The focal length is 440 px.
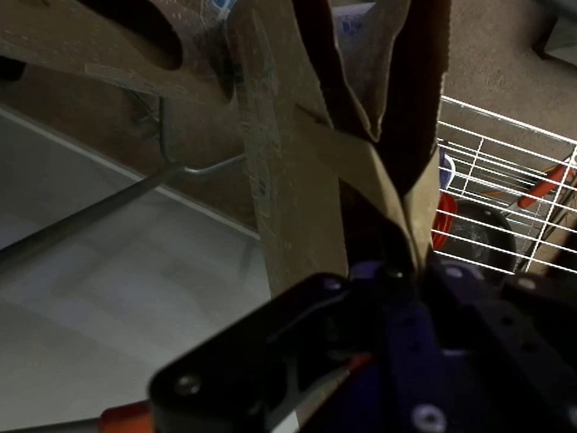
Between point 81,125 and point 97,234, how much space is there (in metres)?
0.723

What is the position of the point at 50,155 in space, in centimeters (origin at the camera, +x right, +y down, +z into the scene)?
(-69.0, -17.8, 134.6)

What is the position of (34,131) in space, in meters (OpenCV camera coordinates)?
(-0.809, -0.272, 1.485)

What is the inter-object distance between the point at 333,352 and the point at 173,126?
1.552 m

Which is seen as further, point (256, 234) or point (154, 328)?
point (256, 234)

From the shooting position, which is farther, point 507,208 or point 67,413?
point 507,208

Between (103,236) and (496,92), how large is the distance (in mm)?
1404

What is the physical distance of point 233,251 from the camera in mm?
1341

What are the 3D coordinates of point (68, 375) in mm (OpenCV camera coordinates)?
(-271, 198, 572)

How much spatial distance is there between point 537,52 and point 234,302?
1402mm

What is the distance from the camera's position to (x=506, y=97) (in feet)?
5.205

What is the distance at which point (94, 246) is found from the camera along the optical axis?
926 mm

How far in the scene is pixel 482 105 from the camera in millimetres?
1593

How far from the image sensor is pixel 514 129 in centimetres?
161.2

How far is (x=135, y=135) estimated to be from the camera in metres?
1.560

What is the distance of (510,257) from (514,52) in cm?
97.9

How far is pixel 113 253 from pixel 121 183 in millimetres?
542

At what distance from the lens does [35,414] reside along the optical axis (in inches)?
19.60

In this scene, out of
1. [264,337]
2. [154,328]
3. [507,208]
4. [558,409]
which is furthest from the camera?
[507,208]

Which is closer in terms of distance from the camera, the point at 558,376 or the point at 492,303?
the point at 558,376

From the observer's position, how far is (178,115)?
1569mm

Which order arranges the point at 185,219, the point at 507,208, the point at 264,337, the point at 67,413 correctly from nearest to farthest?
the point at 264,337 < the point at 67,413 < the point at 507,208 < the point at 185,219

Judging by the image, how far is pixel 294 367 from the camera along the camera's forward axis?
4.50 inches
